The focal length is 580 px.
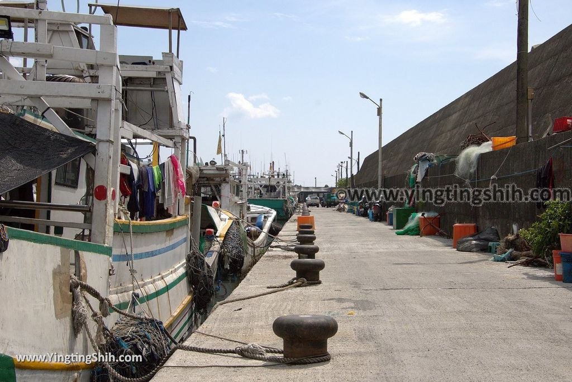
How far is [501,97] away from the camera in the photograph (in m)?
31.8

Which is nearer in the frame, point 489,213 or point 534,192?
point 534,192

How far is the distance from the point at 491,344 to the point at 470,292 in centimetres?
304

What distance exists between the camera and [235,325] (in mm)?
7102

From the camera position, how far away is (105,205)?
6117 millimetres

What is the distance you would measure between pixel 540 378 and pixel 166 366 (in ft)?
10.6

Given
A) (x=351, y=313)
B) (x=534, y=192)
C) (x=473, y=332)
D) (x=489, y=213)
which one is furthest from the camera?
(x=489, y=213)

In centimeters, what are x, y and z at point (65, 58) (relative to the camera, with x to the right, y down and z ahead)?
(-237, -142, 620)

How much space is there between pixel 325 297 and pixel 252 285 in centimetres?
213

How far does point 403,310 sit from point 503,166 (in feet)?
27.6

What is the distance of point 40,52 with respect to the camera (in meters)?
6.05

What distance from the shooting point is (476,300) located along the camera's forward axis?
310 inches

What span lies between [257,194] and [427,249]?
29.7 m

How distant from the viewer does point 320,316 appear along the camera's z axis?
5.24m

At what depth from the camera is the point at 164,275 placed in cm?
927

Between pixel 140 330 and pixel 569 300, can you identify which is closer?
pixel 140 330

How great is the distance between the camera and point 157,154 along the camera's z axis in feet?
33.2

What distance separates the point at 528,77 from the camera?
28.5m

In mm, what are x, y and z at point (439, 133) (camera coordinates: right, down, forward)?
(11242, -4198, 42188)

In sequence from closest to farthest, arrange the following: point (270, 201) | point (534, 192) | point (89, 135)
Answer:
point (89, 135) → point (534, 192) → point (270, 201)

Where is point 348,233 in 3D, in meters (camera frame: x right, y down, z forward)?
(2.39, 1.62, 21.84)

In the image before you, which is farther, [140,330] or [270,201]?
[270,201]

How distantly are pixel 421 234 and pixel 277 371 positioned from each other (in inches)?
611
